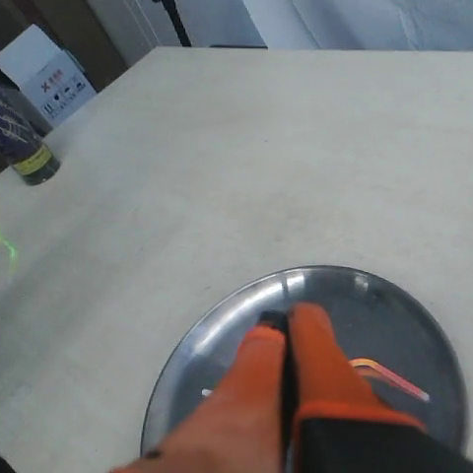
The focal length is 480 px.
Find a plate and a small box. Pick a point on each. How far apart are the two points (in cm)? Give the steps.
Plate: at (381, 325), depth ≈ 42.0 cm
Small box: at (44, 71), depth ≈ 154.5 cm
Offset in the image plane ≈ 100.1 cm
Depth offset = 154.5 − 42.0 = 112.5 cm
Total distance = √(offset in the image plane² + depth offset²) = √(100.1² + 112.5²) = 150.6 cm
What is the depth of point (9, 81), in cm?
149.7
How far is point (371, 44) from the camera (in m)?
0.898
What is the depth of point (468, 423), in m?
0.350
